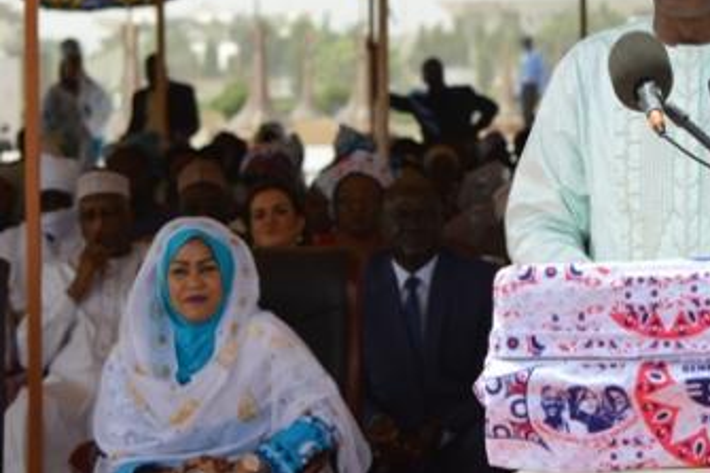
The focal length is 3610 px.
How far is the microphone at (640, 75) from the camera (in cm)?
586.7
